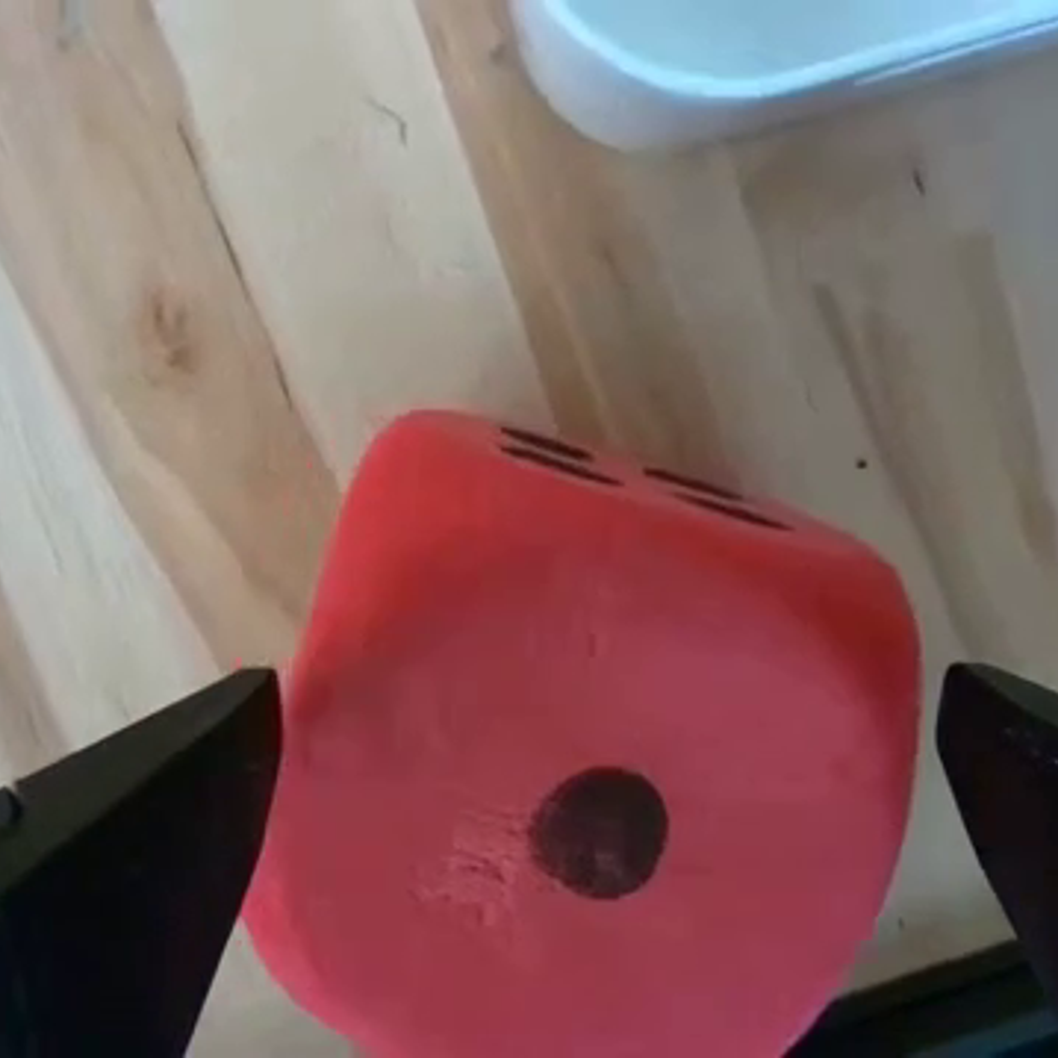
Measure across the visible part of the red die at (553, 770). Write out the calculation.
Actual size ≈ 7.2 cm
Edge pixels: (291, 699), (891, 863)
Size in pixels = √((891 − 291)² + (863 − 699)²) = 622 px
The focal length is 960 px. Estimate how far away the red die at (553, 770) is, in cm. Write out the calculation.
Distance from the camera = focal length × actual size / size in pixels = 960 × 7.2 / 622 = 11.1 cm
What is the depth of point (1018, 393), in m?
0.187
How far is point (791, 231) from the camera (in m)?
0.178
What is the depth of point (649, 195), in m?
0.176
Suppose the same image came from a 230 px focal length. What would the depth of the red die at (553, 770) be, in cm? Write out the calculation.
Distance from the camera = focal length × actual size / size in pixels = 230 × 7.2 / 622 = 2.7 cm
